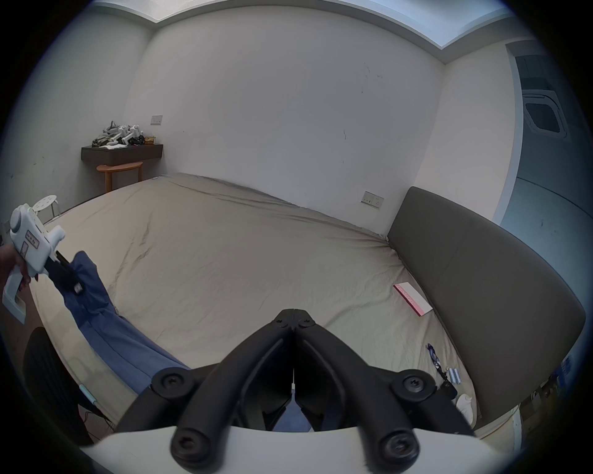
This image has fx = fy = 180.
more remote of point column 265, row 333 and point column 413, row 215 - Point column 413, row 215.
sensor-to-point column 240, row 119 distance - 113.6 centimeters.
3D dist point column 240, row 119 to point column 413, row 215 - 149.6 centimeters.
